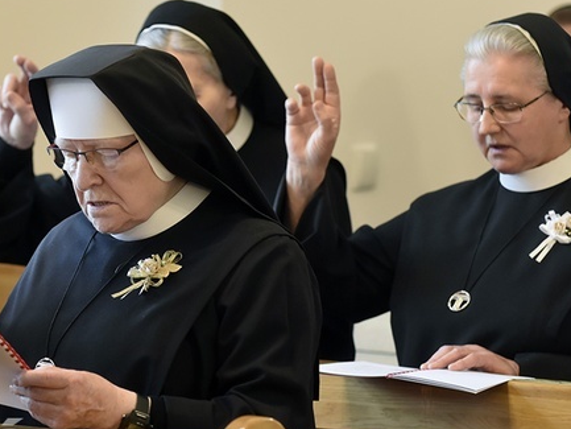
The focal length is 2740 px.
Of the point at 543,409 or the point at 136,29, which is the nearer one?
the point at 543,409

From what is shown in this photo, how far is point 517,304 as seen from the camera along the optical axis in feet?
22.4

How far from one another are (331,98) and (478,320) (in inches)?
33.0

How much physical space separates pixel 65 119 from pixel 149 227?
0.29 meters

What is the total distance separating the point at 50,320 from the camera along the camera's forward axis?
5718 millimetres

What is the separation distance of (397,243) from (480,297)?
60 centimetres

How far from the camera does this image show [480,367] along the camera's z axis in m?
6.45

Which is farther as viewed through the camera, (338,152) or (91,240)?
(338,152)

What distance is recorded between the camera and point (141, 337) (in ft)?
17.7

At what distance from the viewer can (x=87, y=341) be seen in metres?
5.52

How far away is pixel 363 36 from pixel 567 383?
4742mm

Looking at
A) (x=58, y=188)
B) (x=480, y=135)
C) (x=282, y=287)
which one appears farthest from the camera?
(x=58, y=188)

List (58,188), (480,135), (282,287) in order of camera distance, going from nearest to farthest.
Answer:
1. (282,287)
2. (480,135)
3. (58,188)

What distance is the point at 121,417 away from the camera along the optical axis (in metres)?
4.92

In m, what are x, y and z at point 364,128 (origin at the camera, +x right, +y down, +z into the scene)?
(0.31, -0.33, 10.59)

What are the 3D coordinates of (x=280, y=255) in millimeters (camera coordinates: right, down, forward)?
(-10, 81, 5421)

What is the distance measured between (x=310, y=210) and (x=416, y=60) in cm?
311

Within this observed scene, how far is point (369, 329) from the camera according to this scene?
9.97 metres

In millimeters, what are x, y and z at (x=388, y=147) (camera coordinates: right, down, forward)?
(396, -259, 10572)

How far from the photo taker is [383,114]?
10565 millimetres

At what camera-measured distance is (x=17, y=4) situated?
11342 millimetres

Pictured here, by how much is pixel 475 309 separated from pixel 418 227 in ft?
1.89

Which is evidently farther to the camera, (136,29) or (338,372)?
(136,29)
